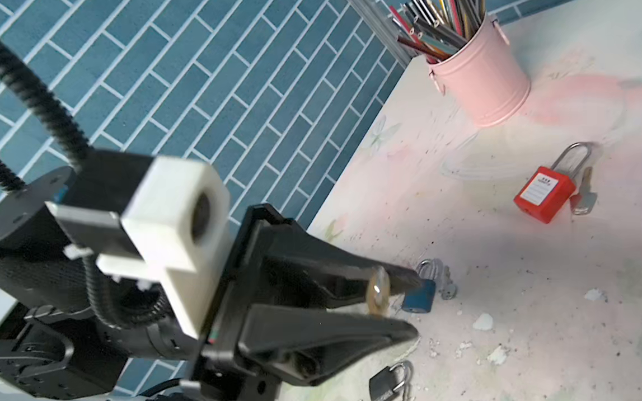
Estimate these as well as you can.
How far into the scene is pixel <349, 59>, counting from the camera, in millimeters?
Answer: Roughly 868mm from the viewpoint.
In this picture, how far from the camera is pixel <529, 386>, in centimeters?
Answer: It's roughly 28.1cm from the lens.
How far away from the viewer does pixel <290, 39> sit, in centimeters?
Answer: 81.1cm or so.
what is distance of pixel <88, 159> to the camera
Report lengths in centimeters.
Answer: I'd say 15.2cm.
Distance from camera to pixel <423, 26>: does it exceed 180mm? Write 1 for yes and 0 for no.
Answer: 1
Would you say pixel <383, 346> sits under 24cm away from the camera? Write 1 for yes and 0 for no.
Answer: 1
